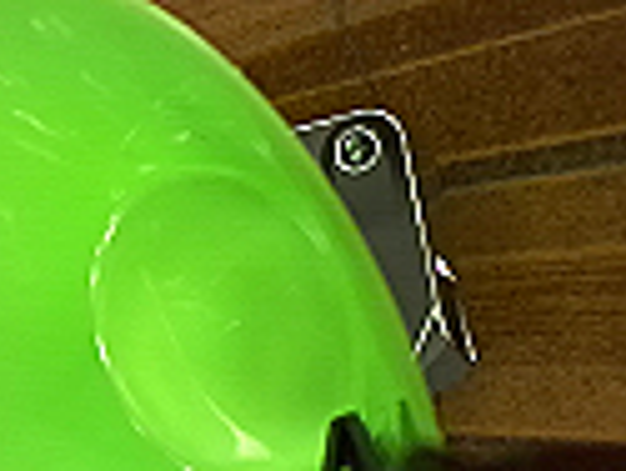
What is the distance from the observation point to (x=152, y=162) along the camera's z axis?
6.45 inches

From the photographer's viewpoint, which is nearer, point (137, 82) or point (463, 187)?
point (137, 82)

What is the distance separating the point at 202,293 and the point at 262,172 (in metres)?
0.05

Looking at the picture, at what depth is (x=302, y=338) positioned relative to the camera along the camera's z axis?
0.527ft

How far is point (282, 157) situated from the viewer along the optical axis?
0.361 ft

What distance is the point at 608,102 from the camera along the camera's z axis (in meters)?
0.72

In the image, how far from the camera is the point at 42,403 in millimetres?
168

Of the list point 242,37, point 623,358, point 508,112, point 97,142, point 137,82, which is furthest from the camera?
point 242,37

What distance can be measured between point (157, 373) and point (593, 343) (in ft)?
2.34

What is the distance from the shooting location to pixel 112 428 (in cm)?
17.5

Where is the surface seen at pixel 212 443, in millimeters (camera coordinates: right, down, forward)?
(-39, 81, 173)

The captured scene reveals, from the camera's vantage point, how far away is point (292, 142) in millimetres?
109

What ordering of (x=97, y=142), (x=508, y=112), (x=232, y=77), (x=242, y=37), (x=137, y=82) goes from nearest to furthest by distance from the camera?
(x=232, y=77) → (x=137, y=82) → (x=97, y=142) → (x=508, y=112) → (x=242, y=37)

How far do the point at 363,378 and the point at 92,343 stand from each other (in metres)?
0.11

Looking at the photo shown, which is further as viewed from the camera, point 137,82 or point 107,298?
point 107,298

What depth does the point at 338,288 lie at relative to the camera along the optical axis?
154mm

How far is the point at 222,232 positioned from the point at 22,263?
0.08 metres

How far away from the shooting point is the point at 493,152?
0.77 meters

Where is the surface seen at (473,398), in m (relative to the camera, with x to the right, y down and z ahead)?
(0.258, 0.264, 0.742)

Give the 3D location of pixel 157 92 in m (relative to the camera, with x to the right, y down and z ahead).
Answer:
(-0.046, -0.043, 0.134)

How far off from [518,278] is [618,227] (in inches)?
6.19

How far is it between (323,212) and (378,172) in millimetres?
516
